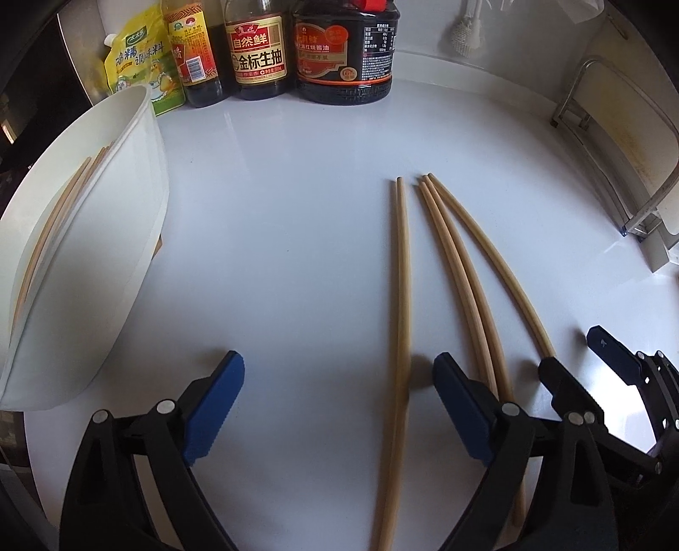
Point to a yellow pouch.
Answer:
[136,55]

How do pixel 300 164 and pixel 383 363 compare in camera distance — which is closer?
pixel 383 363

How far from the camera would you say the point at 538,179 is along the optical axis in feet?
0.59

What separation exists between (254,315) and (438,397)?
0.10 m

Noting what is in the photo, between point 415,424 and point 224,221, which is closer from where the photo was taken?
point 415,424

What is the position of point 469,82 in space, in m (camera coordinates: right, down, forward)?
(0.173, -0.269, 0.234)

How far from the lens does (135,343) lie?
0.383 ft

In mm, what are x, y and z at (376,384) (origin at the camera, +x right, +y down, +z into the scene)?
(17, 47, 113)

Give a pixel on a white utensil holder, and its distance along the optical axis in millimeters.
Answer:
[127, 237], 97 millimeters

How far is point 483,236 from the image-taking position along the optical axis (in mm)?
143

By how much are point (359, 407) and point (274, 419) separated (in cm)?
3.9

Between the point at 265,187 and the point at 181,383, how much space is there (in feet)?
0.43

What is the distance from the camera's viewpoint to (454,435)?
0.10m

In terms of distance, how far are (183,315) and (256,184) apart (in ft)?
0.32

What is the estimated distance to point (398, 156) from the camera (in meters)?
0.18

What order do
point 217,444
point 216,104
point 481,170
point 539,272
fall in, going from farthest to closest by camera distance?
point 216,104
point 481,170
point 539,272
point 217,444

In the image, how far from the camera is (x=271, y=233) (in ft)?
0.48

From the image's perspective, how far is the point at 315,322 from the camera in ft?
0.41

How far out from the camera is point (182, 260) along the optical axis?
139 millimetres
